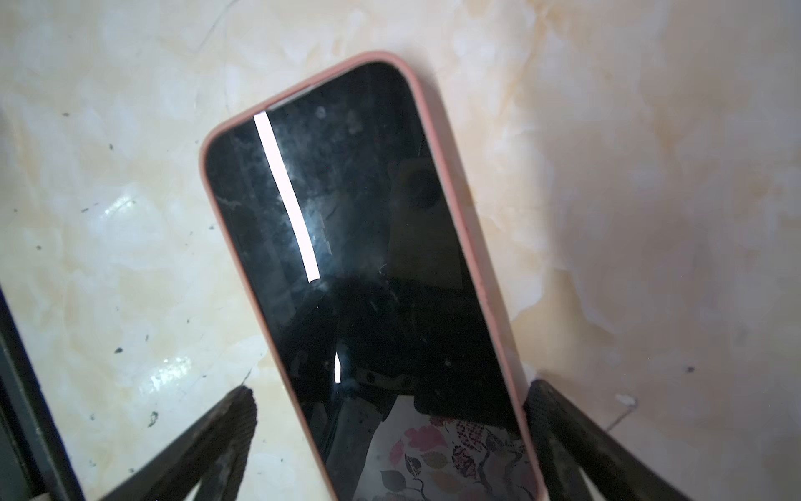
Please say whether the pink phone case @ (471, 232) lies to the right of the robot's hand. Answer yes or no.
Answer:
yes
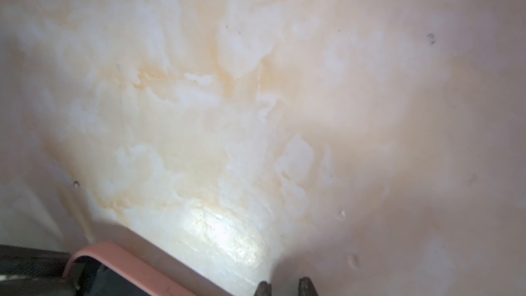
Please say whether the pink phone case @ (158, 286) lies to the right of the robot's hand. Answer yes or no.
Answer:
no
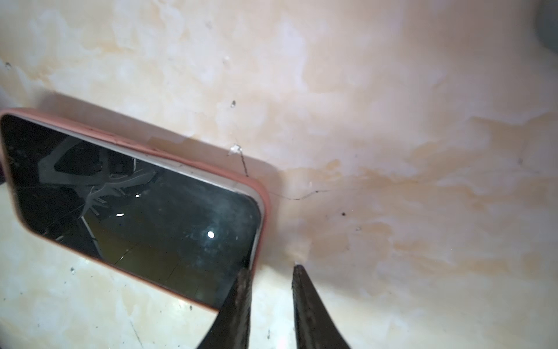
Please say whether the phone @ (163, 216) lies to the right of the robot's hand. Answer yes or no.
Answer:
no
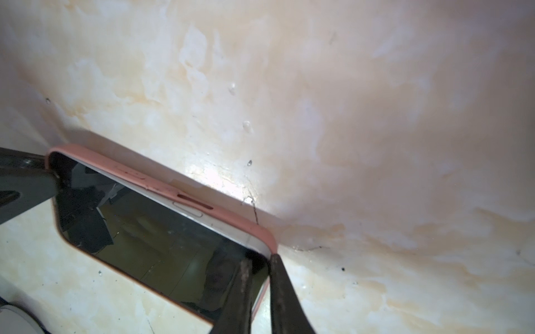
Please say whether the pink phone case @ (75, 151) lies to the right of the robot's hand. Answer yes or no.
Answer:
no
